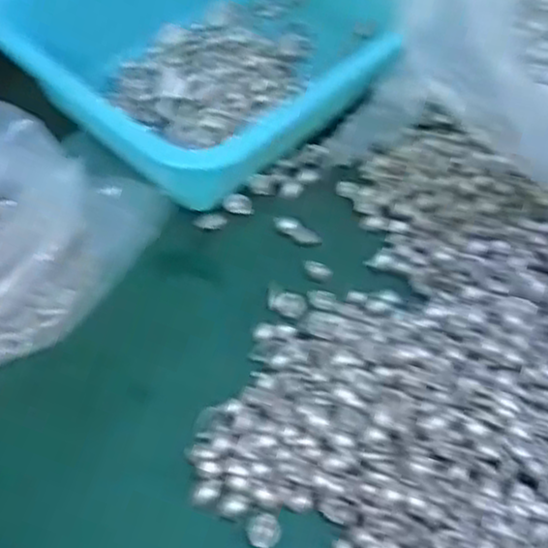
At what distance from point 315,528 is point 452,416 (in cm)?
8.2

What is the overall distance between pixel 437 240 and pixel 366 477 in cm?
14.2

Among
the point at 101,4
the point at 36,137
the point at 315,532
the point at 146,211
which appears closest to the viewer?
the point at 315,532

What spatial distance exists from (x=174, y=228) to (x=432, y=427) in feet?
0.582

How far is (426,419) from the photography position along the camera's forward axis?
0.351m

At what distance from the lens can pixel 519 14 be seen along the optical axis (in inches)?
16.23

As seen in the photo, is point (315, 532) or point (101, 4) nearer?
point (315, 532)

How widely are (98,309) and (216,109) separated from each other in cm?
15.4

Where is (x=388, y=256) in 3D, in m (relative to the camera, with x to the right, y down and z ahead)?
(0.063, -0.010, 0.419)

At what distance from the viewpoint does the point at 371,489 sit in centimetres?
34.0

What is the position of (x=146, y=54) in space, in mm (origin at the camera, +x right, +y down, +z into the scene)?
(-84, -145, 503)

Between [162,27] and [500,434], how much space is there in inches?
13.68

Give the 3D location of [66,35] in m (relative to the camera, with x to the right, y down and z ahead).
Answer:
(-0.129, -0.149, 0.472)

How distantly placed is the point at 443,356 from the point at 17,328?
21.1cm

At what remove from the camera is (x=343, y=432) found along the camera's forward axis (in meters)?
0.350

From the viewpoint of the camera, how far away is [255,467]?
34.7 centimetres

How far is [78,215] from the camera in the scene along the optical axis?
411 mm

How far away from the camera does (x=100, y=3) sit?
0.489 metres

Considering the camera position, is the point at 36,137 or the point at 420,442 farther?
the point at 36,137

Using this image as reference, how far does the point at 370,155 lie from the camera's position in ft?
1.517

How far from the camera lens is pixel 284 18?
0.535 meters

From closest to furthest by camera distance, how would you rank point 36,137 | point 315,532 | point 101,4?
point 315,532 < point 36,137 < point 101,4

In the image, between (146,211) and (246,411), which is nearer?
(246,411)
